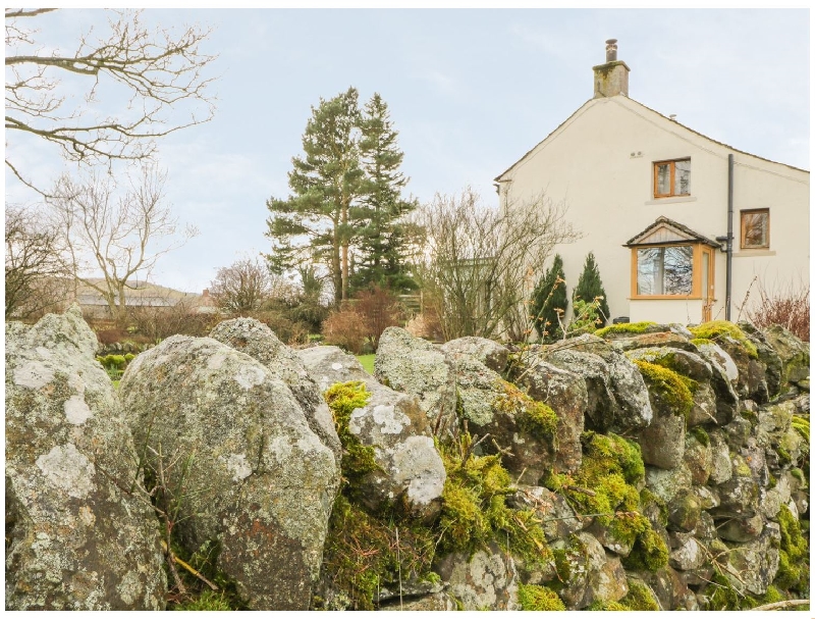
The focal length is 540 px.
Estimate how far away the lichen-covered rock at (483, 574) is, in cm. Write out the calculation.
Edge pixels: (437, 573), (517, 573)
Physical size ~ 32.4 cm
Apparent size = 517 - 437 = 80 px
Distance = focal length * physical size / apparent size = 540 * 32.4 / 80 = 218.7 cm
